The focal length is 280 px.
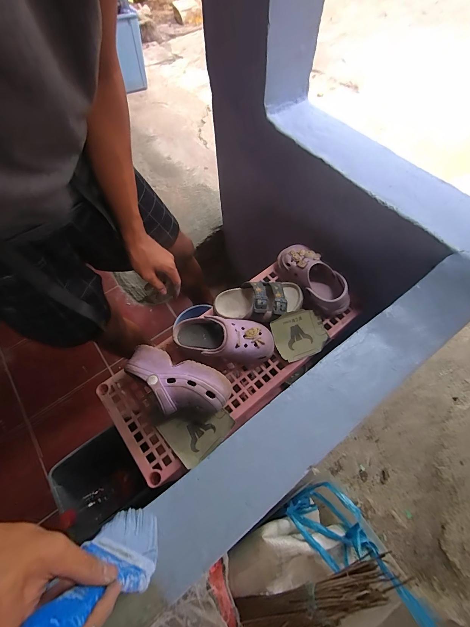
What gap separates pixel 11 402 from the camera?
1.08m

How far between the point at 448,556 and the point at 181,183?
151.1cm

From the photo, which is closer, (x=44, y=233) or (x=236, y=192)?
(x=44, y=233)

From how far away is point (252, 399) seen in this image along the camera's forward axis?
549 mm

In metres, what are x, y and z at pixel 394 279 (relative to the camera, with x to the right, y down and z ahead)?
(0.337, -0.072, 0.600)

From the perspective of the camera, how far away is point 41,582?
20.0 cm

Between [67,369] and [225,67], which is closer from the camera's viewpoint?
[225,67]

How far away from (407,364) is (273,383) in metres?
0.24

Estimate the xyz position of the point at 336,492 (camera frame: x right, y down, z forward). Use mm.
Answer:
(156, 276, 438)

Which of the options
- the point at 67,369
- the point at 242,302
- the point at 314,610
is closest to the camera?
the point at 314,610

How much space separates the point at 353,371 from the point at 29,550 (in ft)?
1.32

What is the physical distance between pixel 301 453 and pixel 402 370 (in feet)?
0.65

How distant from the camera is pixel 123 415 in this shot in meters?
0.53

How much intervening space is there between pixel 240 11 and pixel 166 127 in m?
1.25

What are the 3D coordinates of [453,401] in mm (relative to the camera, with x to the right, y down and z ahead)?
(560, 226, 731)

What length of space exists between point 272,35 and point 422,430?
90.8cm

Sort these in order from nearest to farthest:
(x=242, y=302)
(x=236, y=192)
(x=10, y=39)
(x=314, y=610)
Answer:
(x=10, y=39), (x=314, y=610), (x=242, y=302), (x=236, y=192)

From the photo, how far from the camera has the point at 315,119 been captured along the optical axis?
24.88 inches

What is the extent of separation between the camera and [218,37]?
615 mm

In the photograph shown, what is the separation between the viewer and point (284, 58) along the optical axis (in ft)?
1.83

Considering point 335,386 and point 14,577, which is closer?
point 14,577

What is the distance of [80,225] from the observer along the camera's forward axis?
17.56 inches

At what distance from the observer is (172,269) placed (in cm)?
56.5
